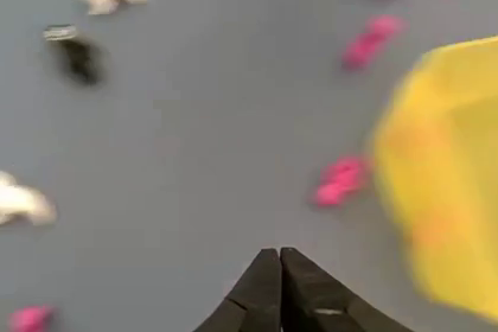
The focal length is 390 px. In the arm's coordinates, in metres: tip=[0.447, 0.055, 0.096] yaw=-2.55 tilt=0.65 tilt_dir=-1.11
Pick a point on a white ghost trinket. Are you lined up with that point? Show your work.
White ghost trinket: pixel (2, 200)
Going straight down, the gripper lands at: (241, 296)
Error right in the image ≈ -0.119 m
Error up in the image ≈ 0.042 m
Image right, in the arm's axes = (cos(yaw), sin(yaw)) = (cos(-2.55), sin(-2.55)) = (-0.830, -0.558)
Image up, in the arm's axes = (-sin(yaw), cos(yaw)) = (0.558, -0.830)
Move = error right × image right + error up × image up = -0.119 × (-0.830, -0.558) + 0.042 × (0.558, -0.830) = (0.122, 0.032) m
New position = tip + move = (0.447, 0.055) + (0.122, 0.032) = (0.569, 0.087) m
Distance to move = √(0.122² + 0.032²) = 0.126 m
Lined up (within 0.02 m)? 0.126 ≥ 0.02, so no
